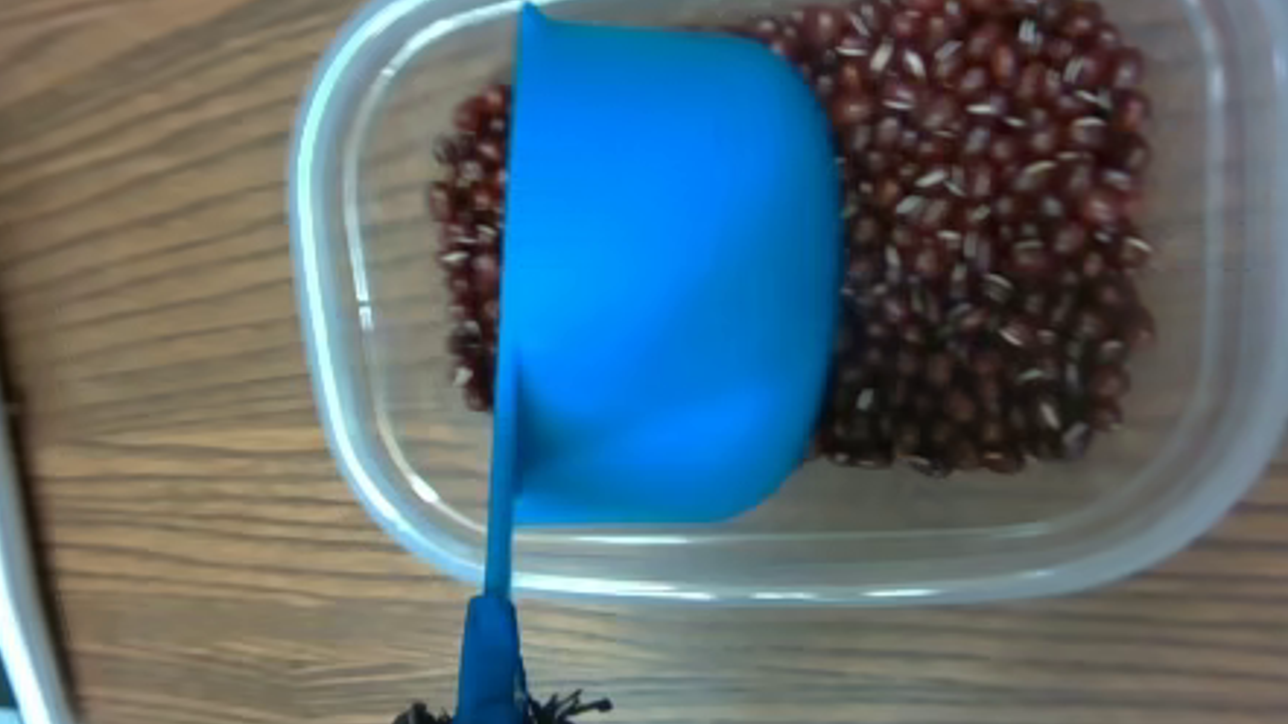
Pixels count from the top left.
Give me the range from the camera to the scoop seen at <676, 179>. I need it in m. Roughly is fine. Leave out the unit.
0.13

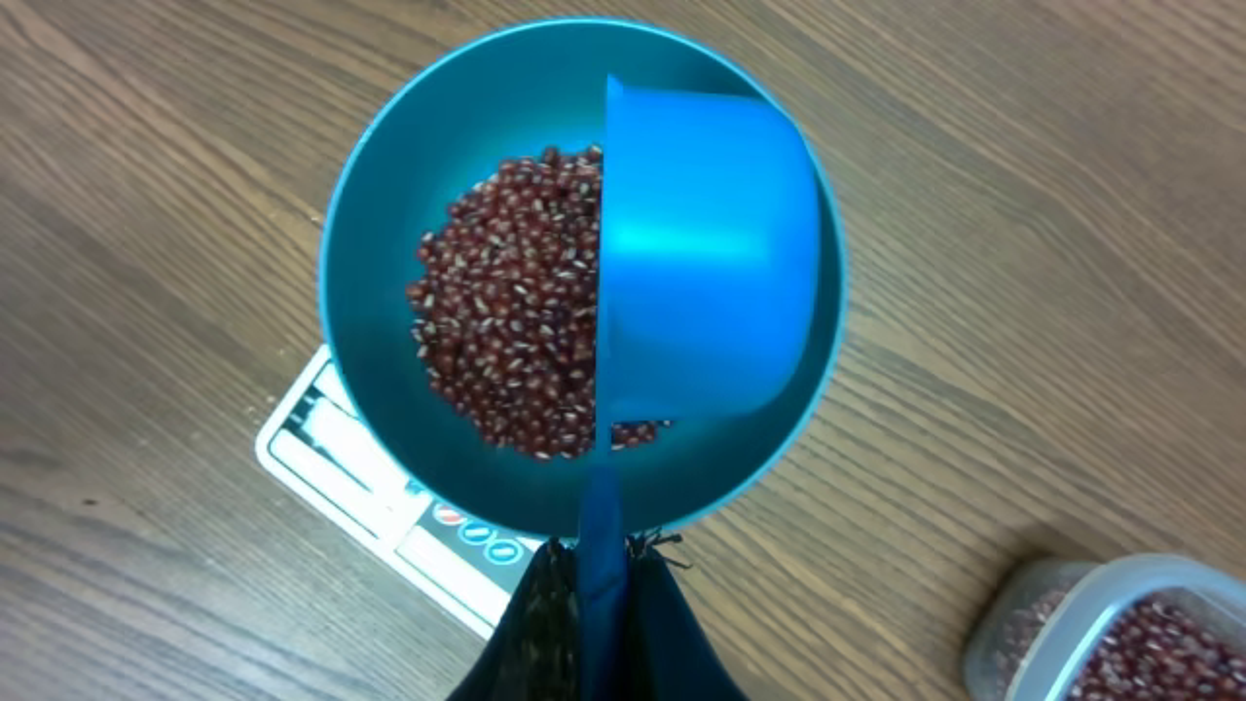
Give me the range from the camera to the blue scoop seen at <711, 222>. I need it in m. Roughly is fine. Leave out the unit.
0.13

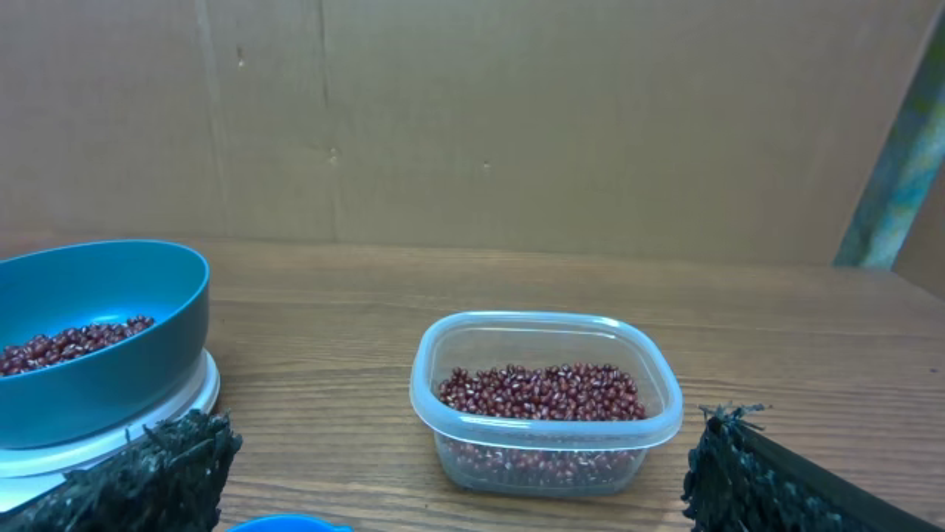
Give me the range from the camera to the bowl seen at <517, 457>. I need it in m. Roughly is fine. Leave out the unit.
0.26

